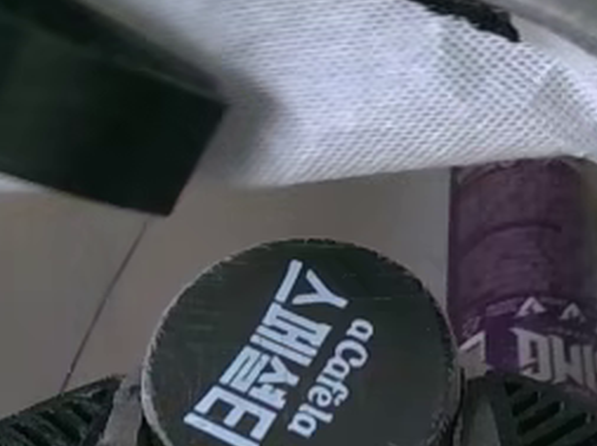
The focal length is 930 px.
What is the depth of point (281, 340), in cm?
11.0
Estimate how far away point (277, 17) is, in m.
0.15
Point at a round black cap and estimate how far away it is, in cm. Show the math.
Pixel: (303, 364)
Edges: (142, 396), (456, 396)
Apparent span = 456 − 142 = 314 px
Actual span ≈ 3.6 cm
Distance from the camera = focal length × actual span / apparent span = 930 × 3.6 / 314 = 10.7 cm
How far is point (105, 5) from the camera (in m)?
0.15
